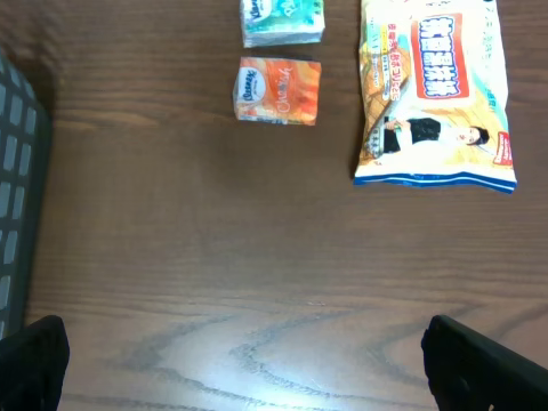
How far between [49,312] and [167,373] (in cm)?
12.3

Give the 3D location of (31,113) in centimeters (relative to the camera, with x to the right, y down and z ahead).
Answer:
(-20.3, -7.7, 29.2)

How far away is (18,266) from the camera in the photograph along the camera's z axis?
0.294 m

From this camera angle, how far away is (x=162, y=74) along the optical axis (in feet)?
1.163

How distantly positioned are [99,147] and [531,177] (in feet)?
1.321

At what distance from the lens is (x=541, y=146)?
36.1cm

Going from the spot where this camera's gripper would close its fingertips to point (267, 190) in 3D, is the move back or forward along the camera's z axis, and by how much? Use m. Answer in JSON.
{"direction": "forward", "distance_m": 0.251}

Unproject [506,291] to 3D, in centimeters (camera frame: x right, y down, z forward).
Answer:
(20.4, 7.6, 34.3)

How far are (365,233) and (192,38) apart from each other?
25.2cm

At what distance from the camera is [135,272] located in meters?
0.332

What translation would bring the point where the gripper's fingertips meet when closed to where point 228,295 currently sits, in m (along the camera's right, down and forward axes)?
(-0.032, 0.047, 0.238)

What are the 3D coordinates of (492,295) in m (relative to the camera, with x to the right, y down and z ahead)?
(0.192, 0.079, 0.343)

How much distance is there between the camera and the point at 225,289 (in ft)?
1.094

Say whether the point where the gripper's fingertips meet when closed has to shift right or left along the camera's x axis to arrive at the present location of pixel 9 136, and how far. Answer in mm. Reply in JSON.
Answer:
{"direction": "left", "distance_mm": 190}

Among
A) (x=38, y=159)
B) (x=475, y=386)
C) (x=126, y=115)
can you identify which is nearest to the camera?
(x=475, y=386)

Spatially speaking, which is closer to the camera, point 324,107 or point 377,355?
point 377,355

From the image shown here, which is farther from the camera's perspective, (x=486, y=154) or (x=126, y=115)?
(x=126, y=115)

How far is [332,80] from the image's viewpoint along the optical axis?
0.360 meters

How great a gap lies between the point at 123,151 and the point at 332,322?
25.0cm

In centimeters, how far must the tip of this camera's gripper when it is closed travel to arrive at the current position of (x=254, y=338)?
25.0

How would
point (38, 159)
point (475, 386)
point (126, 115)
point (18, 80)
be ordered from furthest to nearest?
point (126, 115) > point (38, 159) > point (18, 80) > point (475, 386)

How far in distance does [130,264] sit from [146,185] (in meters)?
0.075

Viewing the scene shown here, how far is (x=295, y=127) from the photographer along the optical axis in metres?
0.353

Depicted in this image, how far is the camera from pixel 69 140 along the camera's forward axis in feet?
1.126

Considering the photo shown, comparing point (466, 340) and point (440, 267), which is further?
point (440, 267)

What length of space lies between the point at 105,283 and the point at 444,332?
0.313 meters

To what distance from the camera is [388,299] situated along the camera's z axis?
1.110 ft
